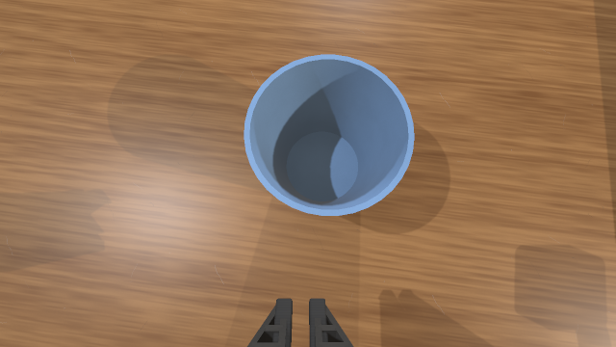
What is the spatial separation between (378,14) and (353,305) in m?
0.243

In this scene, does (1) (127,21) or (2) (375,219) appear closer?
(2) (375,219)

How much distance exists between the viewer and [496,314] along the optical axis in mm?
208

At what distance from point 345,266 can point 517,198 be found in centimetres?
14.4

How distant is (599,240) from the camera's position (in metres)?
0.218

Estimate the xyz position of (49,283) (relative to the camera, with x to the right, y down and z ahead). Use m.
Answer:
(-0.189, 0.081, 0.213)

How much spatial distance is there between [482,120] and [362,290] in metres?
0.167

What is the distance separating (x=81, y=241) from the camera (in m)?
0.219

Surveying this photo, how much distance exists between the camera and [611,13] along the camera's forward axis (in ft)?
0.852

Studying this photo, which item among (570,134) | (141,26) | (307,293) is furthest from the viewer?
(141,26)

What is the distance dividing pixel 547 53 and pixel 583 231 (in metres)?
0.151

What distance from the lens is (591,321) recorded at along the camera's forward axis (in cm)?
20.6

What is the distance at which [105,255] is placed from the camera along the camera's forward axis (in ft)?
0.712

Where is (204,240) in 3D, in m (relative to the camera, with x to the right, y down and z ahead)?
(-0.078, 0.050, 0.219)

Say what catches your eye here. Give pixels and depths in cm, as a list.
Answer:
- cup [328,135]: 23.2 cm

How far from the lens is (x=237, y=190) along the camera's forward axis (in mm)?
227

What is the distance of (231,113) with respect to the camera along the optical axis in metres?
0.241

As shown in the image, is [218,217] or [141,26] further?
[141,26]
